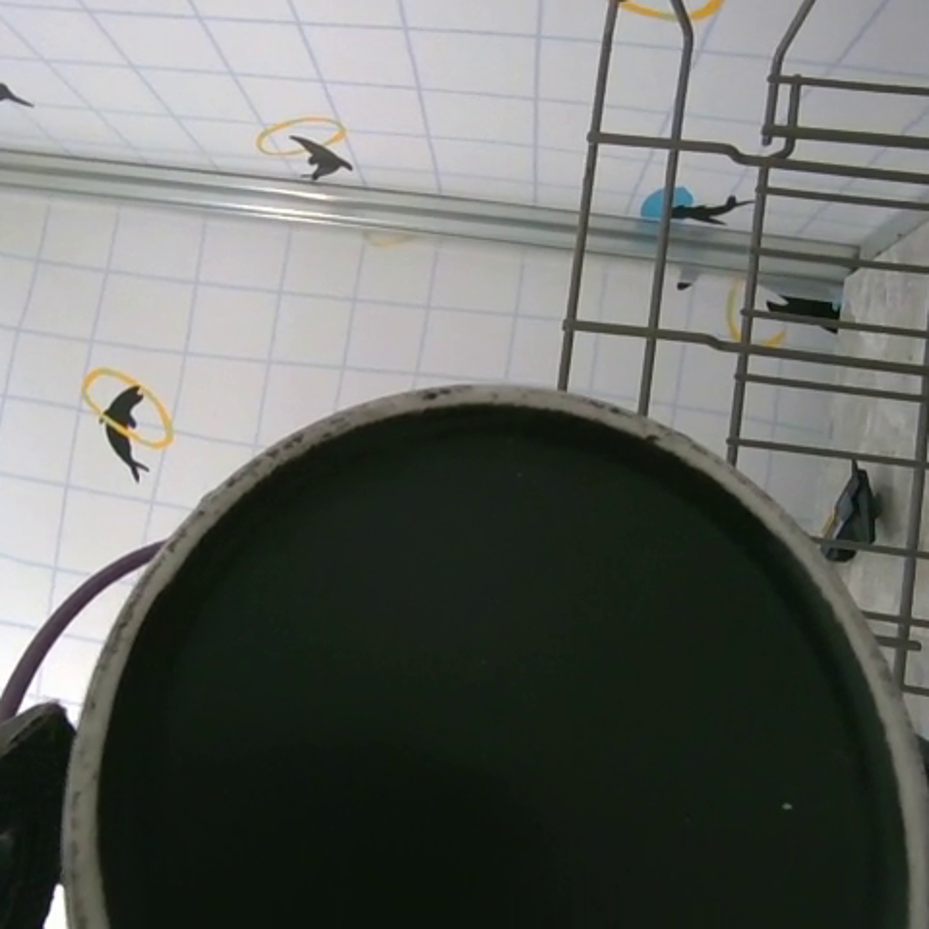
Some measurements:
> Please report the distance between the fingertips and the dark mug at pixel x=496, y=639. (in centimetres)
approx 2 cm
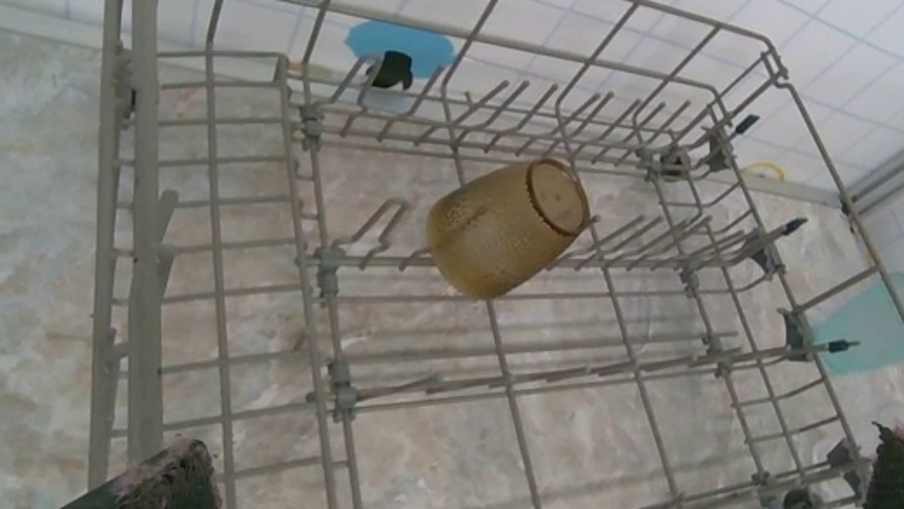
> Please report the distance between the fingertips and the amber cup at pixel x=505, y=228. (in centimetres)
approx 28 cm
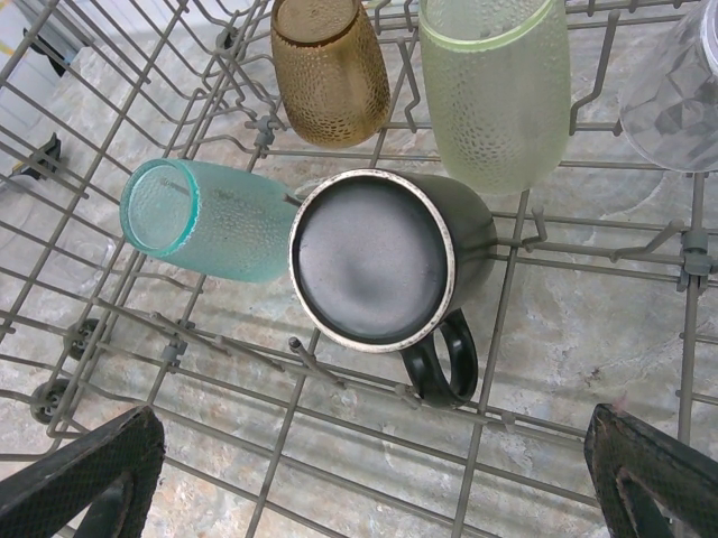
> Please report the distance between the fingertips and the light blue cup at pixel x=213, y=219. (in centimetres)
approx 18 cm
